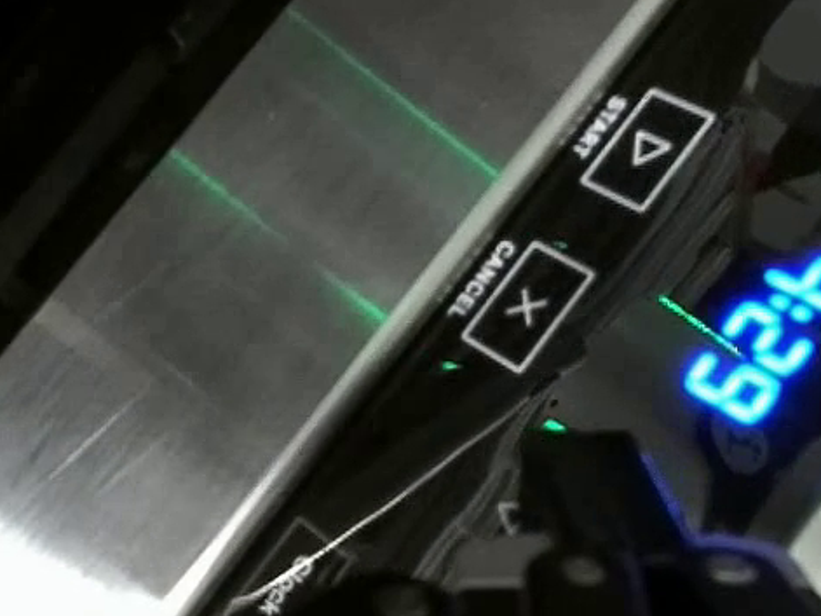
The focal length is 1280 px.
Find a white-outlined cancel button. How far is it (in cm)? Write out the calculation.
Pixel: (529, 306)
Endpoints: (490, 358), (565, 255)
Size in pixels = √((565 - 490)² + (358 - 255)²) = 127 px
Physical size ≈ 1.9 cm
Depth = focal length · physical size / size in pixels = 1280 · 1.9 / 127 = 19.1 cm
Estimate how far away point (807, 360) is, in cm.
17.4
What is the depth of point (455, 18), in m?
0.214
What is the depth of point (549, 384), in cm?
18.6
